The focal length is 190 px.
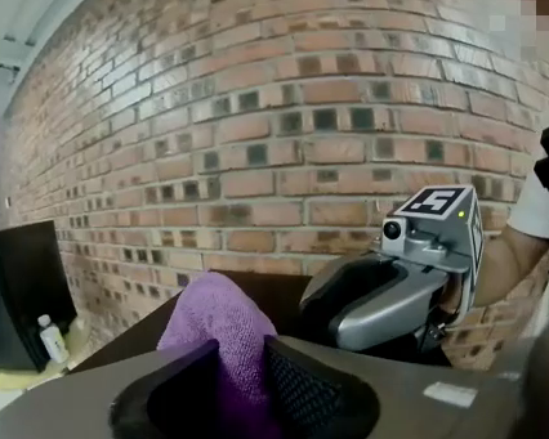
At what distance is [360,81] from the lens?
346 mm

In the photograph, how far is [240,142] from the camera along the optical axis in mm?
403

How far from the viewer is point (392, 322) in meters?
0.10

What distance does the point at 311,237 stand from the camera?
0.41 metres

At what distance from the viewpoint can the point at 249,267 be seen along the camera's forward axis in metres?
0.44

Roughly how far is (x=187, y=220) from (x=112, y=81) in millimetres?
559

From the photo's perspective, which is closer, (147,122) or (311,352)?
(311,352)

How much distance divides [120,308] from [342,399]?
2.811ft

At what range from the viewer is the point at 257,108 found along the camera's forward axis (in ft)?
1.27

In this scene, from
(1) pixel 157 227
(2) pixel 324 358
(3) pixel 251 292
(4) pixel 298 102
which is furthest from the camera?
(1) pixel 157 227

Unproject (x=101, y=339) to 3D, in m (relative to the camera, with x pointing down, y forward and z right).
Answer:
(0.628, 0.651, -0.880)

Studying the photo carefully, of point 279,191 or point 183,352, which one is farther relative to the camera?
point 279,191

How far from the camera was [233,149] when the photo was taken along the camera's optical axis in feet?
1.34

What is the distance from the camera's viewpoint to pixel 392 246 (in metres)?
0.18

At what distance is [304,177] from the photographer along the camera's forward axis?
1.286ft

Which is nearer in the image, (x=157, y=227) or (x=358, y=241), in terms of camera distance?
(x=358, y=241)

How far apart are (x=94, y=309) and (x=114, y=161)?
0.72 meters

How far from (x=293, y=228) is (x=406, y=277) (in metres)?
0.28

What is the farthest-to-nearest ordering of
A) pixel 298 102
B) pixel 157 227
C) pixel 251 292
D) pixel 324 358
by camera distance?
1. pixel 157 227
2. pixel 298 102
3. pixel 251 292
4. pixel 324 358

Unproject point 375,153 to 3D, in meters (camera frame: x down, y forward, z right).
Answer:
(-0.127, 0.363, 0.197)

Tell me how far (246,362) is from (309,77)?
0.46 m

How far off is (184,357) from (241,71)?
504mm

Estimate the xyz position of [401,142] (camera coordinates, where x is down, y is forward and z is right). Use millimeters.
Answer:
(-150, 350, 249)
